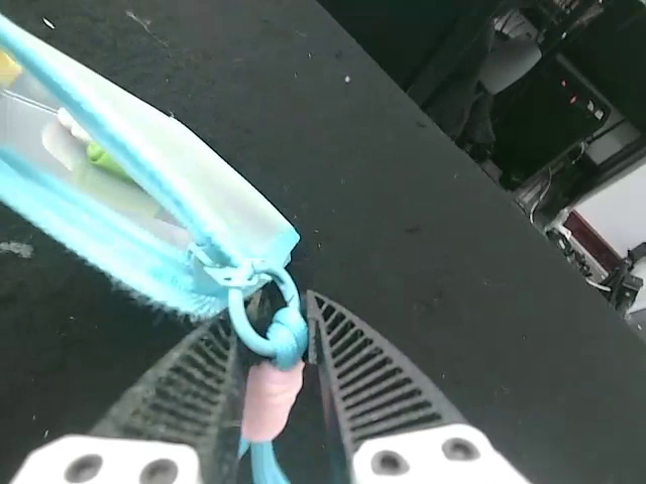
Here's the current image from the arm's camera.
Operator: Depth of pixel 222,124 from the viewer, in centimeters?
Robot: 35.4
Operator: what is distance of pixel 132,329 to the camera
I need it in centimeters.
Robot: 25.7
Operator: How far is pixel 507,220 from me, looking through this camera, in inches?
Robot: 16.2
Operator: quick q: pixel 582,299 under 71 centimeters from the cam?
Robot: yes
